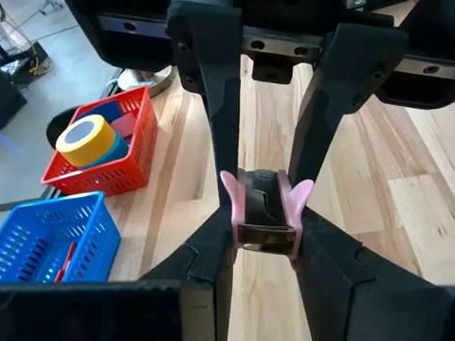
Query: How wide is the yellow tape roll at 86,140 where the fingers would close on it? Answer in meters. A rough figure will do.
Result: approximately 0.06 meters
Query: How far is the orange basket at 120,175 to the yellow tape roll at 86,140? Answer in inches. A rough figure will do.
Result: approximately 2 inches
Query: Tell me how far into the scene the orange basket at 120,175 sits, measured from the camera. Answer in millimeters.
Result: approximately 343 millimeters
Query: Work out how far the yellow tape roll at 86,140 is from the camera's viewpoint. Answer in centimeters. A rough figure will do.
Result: approximately 33 centimeters
